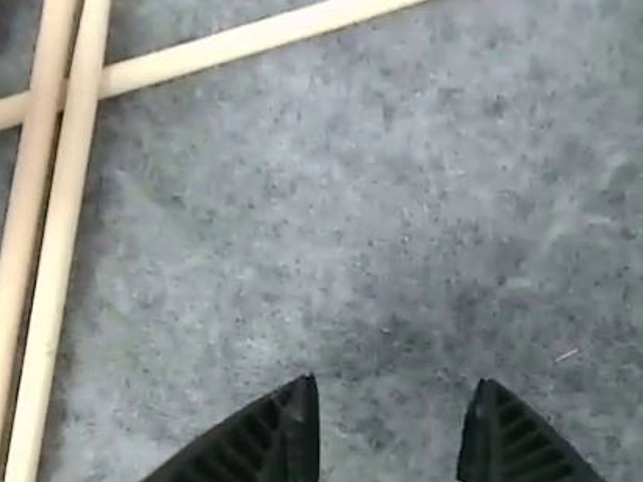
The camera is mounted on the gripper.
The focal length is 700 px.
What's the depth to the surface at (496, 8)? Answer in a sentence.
The range from the camera to the surface at (496, 8) is 15.3 cm.
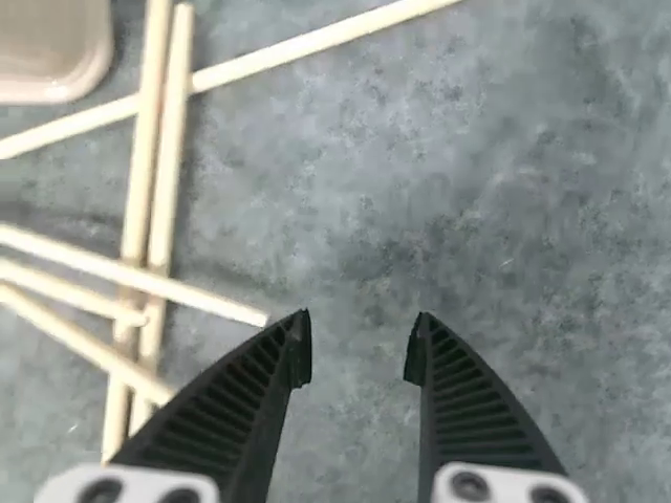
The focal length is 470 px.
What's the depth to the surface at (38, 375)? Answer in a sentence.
The range from the camera to the surface at (38, 375) is 15.3 cm.
